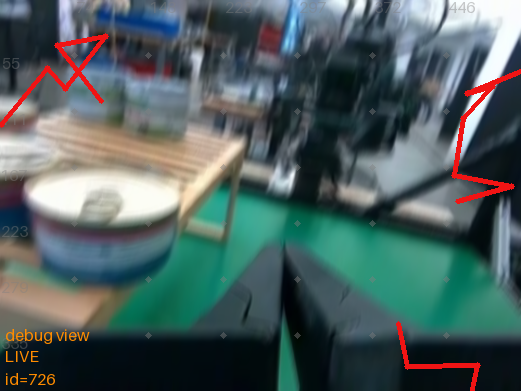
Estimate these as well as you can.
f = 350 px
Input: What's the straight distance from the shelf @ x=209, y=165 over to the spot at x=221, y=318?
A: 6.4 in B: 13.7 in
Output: B
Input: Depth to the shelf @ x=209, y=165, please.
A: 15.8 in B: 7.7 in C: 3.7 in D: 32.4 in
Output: A
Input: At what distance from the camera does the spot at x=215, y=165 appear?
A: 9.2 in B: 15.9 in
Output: B
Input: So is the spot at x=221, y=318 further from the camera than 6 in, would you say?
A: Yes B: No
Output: B
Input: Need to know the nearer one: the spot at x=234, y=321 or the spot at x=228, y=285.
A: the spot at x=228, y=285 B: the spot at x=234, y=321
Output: B
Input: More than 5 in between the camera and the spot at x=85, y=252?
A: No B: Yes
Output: B
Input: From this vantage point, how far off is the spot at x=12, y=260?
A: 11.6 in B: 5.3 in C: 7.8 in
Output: C
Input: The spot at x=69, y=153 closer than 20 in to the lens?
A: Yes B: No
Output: A
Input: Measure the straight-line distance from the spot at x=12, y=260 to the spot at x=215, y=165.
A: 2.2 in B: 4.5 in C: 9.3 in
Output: C
